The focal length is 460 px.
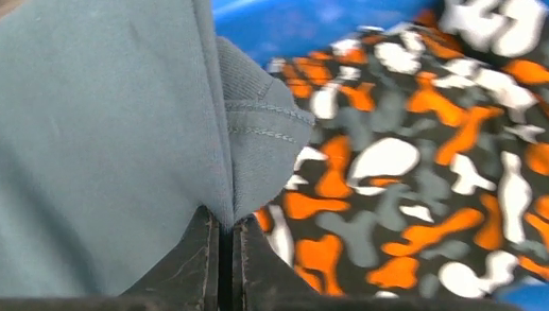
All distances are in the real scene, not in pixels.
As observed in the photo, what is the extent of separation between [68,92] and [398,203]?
0.256 metres

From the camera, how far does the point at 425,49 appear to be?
36.3 centimetres

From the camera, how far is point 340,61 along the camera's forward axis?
364 millimetres

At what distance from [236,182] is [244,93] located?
0.029m

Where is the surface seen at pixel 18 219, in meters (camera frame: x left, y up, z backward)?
(0.107, -0.026, -0.182)

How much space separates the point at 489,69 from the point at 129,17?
28.4 cm

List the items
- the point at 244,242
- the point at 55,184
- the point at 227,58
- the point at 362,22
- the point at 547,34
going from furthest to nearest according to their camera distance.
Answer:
the point at 362,22
the point at 547,34
the point at 55,184
the point at 227,58
the point at 244,242

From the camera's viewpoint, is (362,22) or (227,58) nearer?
(227,58)

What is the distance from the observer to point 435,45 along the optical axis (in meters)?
0.367

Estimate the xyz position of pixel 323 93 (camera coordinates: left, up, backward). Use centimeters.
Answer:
(-3.6, 4.7, -35.8)

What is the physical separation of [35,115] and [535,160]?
0.331 meters

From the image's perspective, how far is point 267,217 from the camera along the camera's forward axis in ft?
1.130

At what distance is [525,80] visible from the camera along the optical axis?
1.125ft

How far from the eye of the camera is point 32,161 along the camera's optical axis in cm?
18.1

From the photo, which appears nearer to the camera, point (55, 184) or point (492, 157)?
point (55, 184)

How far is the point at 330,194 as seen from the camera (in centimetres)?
35.0

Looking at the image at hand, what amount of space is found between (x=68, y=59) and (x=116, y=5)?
0.092 feet

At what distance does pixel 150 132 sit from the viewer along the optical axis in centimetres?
15.9

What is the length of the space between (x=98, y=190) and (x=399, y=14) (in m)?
0.312

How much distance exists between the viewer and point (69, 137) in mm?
174

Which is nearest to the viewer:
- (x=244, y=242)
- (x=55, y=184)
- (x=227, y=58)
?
(x=244, y=242)

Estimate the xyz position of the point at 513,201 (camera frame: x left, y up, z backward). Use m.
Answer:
(-0.175, -0.034, -0.350)

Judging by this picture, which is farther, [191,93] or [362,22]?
[362,22]
